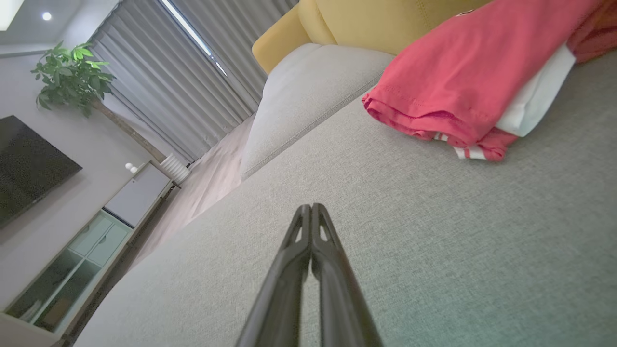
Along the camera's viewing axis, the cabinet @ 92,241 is 1832 millimeters out.
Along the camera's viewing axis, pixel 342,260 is 73 millimeters out.
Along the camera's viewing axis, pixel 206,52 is 3139 millimeters out.
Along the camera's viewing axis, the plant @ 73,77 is 2412 millimeters out.
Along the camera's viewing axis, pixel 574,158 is 138 millimeters out.
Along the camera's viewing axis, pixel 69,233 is 1971 millimeters out.
